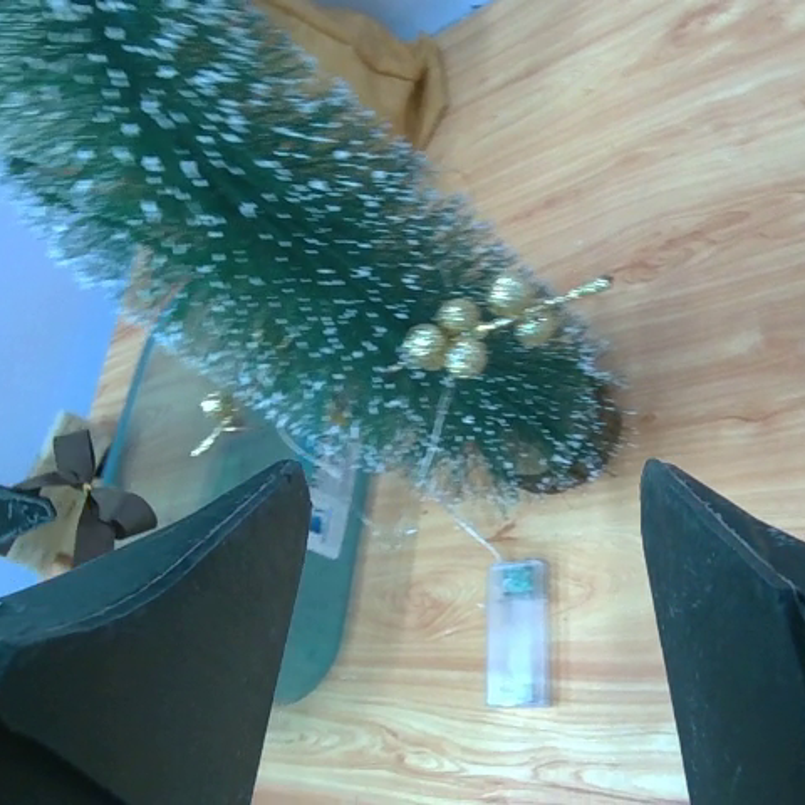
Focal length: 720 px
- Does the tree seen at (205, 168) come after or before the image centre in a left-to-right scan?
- before
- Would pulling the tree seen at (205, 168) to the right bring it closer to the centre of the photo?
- yes
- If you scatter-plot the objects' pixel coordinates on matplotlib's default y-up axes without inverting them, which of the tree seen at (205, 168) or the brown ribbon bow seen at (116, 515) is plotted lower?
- the tree
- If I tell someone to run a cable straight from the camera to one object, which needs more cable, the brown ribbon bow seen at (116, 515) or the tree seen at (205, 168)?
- the brown ribbon bow
